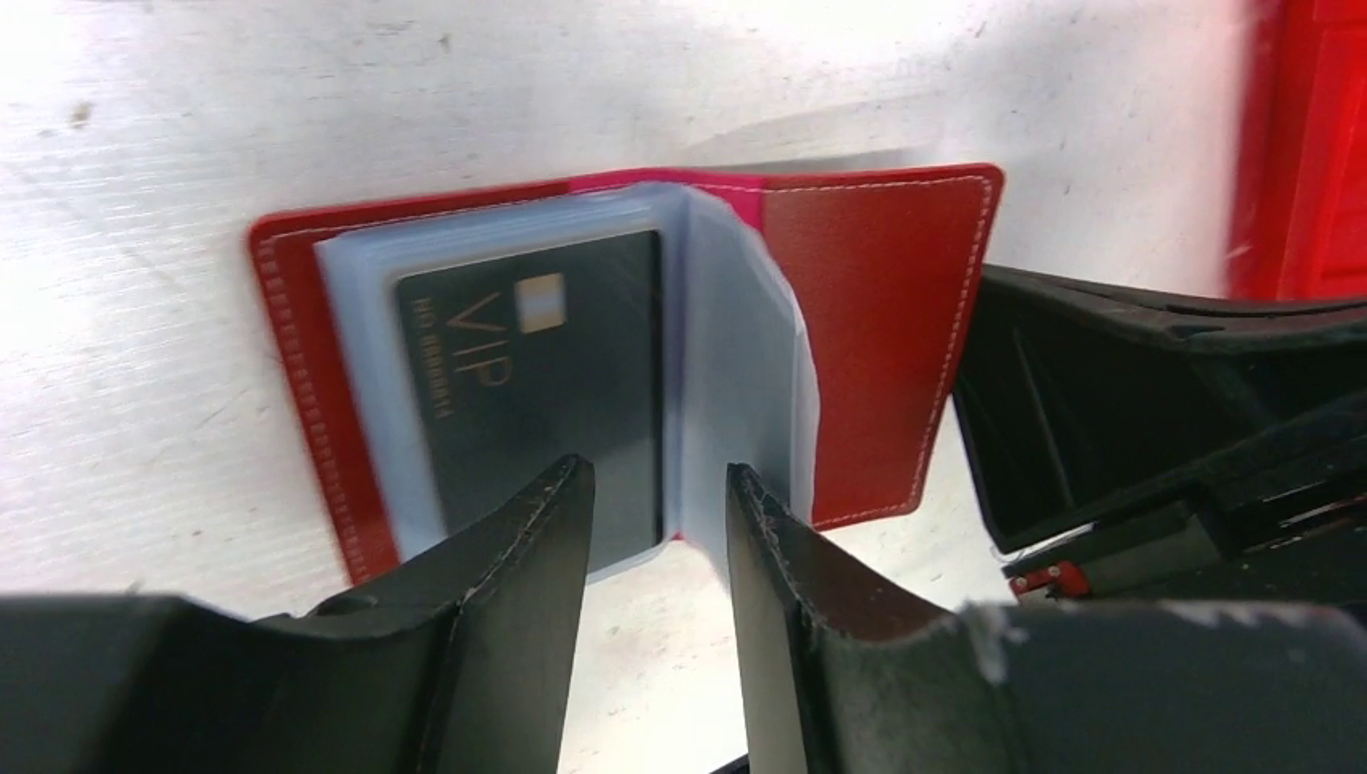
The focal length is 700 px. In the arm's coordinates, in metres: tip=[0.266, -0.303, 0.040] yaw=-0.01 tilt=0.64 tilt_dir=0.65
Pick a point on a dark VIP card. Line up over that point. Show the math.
Dark VIP card: at (534, 323)
Where the gripper would land: (614, 429)
Error right in the image ≈ -0.016 m
Error up in the image ≈ 0.032 m
Image right, in the arm's axes = (cos(yaw), sin(yaw)) = (cos(-0.01), sin(-0.01)) = (1.000, -0.010)
Image up, in the arm's axes = (-sin(yaw), cos(yaw)) = (0.010, 1.000)
Move = error right × image right + error up × image up = -0.016 × (1.000, -0.010) + 0.032 × (0.010, 1.000) = (-0.016, 0.032) m
Goal = tip + move = (0.266, -0.303) + (-0.016, 0.032) = (0.250, -0.271) m
Distance to move = √((-0.016)² + 0.032²) = 0.036 m
Lined up to begin with (within 0.02 m)? 0.036 ≥ 0.02, so no
